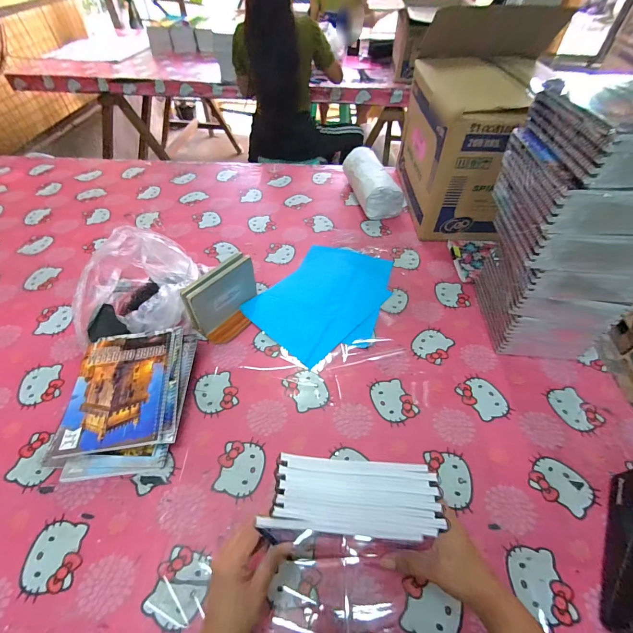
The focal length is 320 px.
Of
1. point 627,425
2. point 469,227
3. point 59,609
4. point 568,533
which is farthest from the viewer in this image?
point 469,227

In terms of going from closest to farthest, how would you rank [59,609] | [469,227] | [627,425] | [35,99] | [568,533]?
[59,609]
[568,533]
[627,425]
[469,227]
[35,99]

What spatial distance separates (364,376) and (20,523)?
55.8 cm

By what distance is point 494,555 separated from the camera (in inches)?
17.11

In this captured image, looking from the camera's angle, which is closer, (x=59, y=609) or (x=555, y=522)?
(x=59, y=609)

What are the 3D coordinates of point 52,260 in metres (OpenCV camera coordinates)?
(-0.653, -0.138, 0.803)

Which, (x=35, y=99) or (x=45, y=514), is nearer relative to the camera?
(x=45, y=514)

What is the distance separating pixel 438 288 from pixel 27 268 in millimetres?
980

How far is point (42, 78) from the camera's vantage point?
5.932 feet

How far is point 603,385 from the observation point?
0.61 metres

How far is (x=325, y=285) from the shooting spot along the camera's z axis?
29.84 inches

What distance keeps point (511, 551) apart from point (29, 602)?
62.7 cm

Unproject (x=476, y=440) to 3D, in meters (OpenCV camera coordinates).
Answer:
(0.264, 0.204, 0.534)

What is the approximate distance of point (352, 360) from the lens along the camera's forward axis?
62.8 centimetres

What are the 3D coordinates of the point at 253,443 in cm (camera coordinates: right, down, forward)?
(-10.3, 20.7, 52.9)

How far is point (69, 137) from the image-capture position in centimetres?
218.0

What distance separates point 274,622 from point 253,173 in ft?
3.64

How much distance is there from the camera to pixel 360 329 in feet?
2.20

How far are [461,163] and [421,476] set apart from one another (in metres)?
0.66

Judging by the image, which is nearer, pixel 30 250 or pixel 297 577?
pixel 297 577

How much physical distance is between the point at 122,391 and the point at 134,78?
202.6 centimetres

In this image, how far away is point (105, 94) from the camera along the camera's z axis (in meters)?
1.81

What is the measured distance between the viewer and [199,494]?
1.579 feet
